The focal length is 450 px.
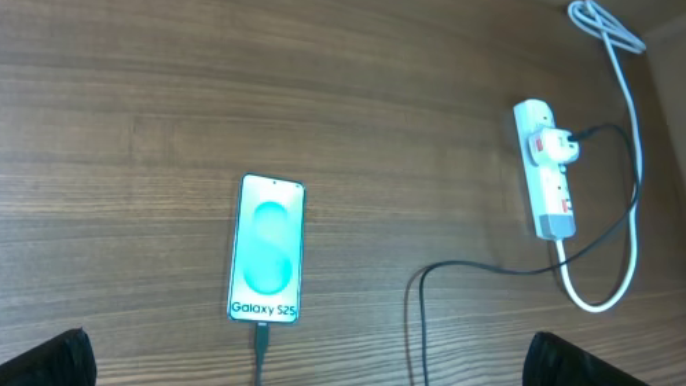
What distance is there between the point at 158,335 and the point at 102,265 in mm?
78

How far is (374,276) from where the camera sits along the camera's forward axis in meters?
0.50

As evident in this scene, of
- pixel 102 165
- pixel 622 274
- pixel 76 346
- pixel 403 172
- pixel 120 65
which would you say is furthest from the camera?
pixel 622 274

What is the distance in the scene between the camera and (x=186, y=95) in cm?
44.8

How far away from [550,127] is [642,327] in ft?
1.11

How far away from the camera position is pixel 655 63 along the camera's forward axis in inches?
35.93

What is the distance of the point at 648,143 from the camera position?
842mm

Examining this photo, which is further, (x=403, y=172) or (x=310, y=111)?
(x=403, y=172)

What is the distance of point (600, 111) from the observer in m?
0.79

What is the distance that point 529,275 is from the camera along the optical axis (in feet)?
2.01

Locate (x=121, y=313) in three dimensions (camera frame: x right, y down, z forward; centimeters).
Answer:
(-19.1, 10.4, 37.0)

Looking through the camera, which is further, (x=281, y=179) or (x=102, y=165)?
(x=281, y=179)

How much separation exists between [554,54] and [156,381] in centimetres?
76.6

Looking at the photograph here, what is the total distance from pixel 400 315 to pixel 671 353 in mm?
508

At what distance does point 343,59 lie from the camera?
0.56 metres

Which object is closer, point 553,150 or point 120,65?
point 120,65

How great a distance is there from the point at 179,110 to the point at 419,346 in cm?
36.4

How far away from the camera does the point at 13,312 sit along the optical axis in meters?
0.33

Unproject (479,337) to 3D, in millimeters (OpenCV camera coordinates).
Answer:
(164, 175, 546)

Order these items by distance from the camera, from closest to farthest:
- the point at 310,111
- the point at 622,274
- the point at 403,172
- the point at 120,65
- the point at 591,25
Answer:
the point at 120,65
the point at 310,111
the point at 403,172
the point at 622,274
the point at 591,25

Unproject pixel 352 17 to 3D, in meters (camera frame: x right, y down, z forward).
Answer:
(0.011, -0.229, 0.582)

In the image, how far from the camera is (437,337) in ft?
1.70

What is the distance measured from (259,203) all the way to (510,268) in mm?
352
